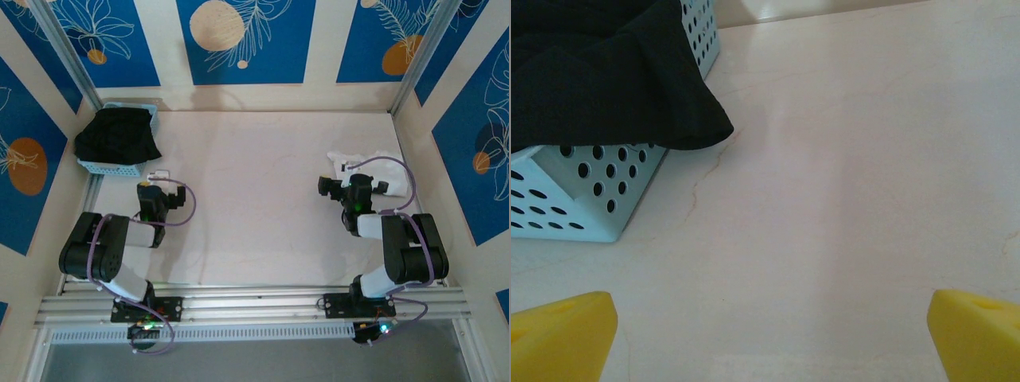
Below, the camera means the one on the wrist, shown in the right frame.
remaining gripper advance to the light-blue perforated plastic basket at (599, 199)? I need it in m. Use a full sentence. The forward offset of the light-blue perforated plastic basket at (599, 199) from the gripper's fingertips along the tool axis is 0.089 meters.
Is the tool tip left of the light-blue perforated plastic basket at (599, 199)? no
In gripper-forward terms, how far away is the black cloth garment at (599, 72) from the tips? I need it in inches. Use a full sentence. Projected onto the approach axis, the distance from the fingertips to the black cloth garment at (599, 72) comes to 4.1 inches.
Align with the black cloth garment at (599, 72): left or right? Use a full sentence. With the gripper as reference, the black cloth garment at (599, 72) sits to the left.
